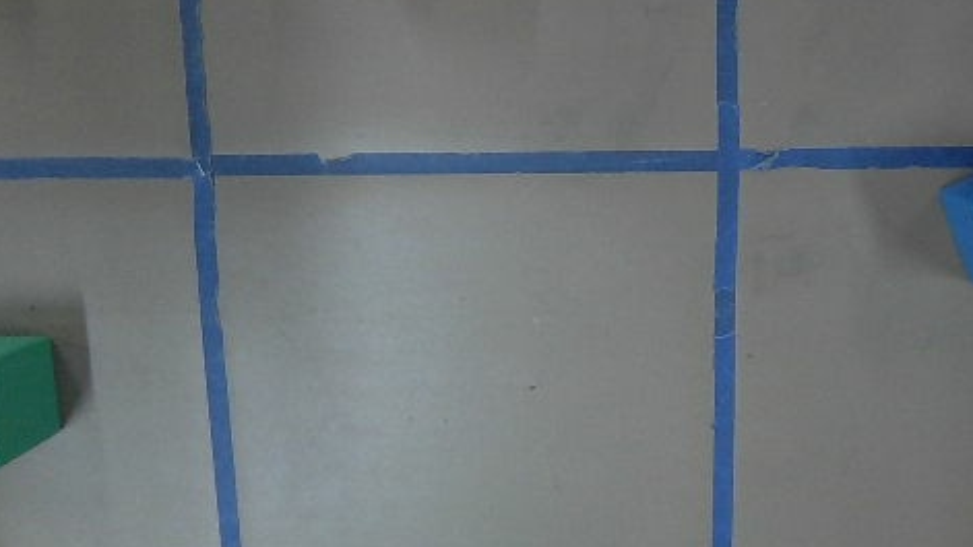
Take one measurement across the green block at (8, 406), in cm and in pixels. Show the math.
Actual size ≈ 5.8 cm
Edge pixels: (8, 337), (8, 461)
Size in the image = 461 − 337 = 124 px
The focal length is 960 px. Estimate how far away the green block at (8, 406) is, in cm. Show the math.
Depth = focal length × actual size ÷ size in the image = 960 × 5.8 ÷ 124 = 44.9 cm
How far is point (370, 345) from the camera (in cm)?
46.0
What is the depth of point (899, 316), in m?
0.456
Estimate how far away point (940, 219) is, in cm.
44.8
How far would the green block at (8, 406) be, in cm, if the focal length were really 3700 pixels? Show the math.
Depth = focal length × actual size ÷ size in the image = 3700 × 5.8 ÷ 124 = 173.1 cm
